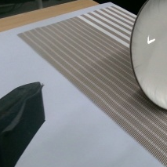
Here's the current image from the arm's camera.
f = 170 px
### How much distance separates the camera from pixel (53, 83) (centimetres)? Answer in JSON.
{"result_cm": 27.7}

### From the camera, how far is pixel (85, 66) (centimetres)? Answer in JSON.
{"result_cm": 30.5}

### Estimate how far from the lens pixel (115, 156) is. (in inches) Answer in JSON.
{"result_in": 7.8}

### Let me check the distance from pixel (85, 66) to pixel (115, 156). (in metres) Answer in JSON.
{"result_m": 0.162}

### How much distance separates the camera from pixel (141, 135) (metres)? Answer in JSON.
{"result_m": 0.215}

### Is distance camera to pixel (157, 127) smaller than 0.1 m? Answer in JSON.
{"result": false}

